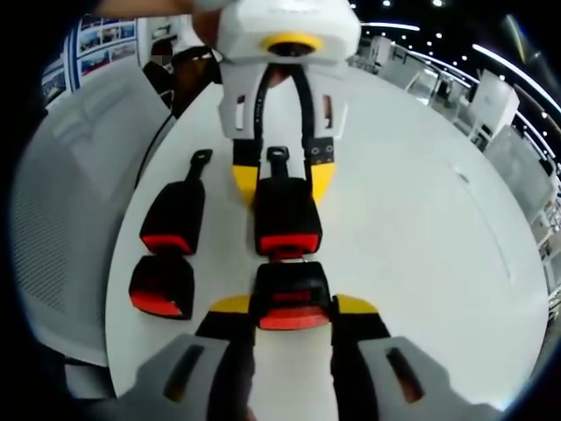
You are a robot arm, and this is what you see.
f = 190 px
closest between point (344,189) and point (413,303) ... point (413,303)
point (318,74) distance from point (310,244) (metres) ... 0.127
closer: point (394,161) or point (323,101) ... point (323,101)
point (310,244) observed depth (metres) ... 0.141
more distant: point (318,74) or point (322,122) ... point (322,122)
